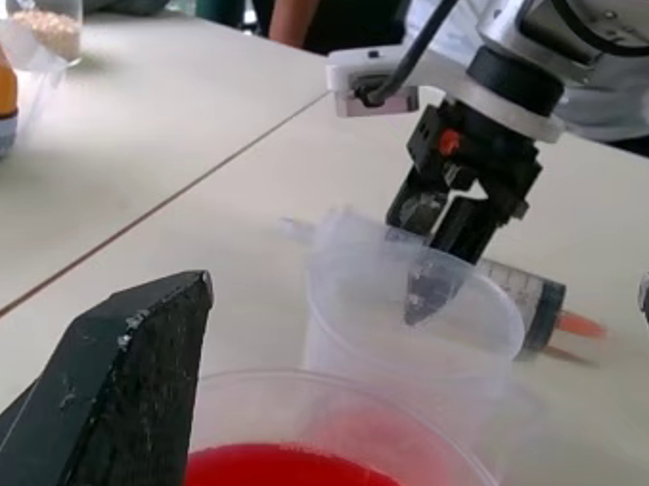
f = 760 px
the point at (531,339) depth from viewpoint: 15 in
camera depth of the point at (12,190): 17 in
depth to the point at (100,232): 16 in
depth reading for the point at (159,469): 3 in
